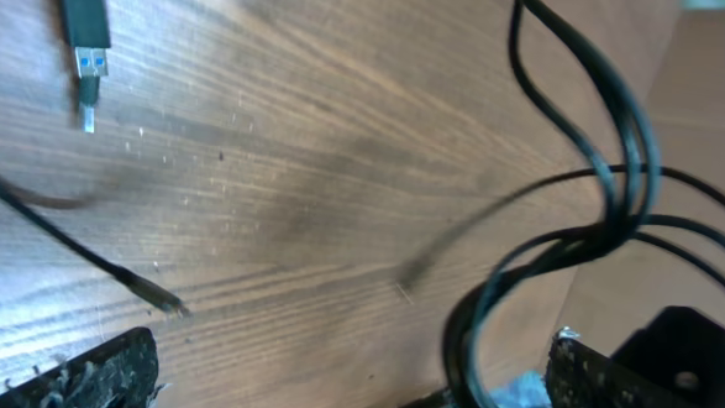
Q1. Should the end effector go left or right so it's aligned with the USB plug @ 85,19?
A1. Left

Q2. To center the gripper's aim on the USB plug @ 85,19, which vertical direction in the camera picture?
A2. Up

Q3. Project the fingertip-to-USB plug @ 85,19 vector onto the approach axis: how long is it?
A3. About 4.9 inches

